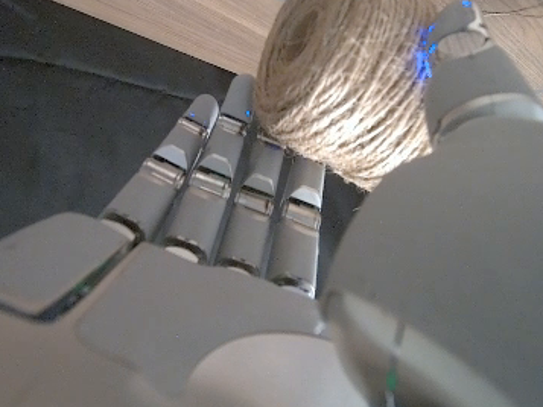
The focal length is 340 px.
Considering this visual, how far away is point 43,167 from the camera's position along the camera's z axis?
0.498 m

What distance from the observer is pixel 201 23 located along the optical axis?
50.4cm

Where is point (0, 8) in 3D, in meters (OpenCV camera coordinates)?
(-0.388, -0.259, 0.458)

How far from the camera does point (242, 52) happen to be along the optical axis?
1.900ft

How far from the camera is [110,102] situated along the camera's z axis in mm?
540

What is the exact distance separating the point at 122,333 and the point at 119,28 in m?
0.611

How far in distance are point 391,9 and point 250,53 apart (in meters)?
0.523

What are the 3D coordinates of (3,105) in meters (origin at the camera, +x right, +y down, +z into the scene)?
(-0.388, -0.132, 0.469)

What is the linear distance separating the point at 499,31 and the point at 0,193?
710 mm

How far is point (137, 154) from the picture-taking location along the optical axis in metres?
0.566

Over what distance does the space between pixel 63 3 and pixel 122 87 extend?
0.445 feet

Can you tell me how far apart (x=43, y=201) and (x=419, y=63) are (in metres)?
0.561

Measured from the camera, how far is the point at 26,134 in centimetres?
48.5

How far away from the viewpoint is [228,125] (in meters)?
0.127

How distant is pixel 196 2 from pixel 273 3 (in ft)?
0.349

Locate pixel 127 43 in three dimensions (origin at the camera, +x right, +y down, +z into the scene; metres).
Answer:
(-0.243, -0.250, 0.549)

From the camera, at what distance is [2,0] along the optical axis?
45.7 cm

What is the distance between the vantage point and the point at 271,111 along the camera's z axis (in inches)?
4.65
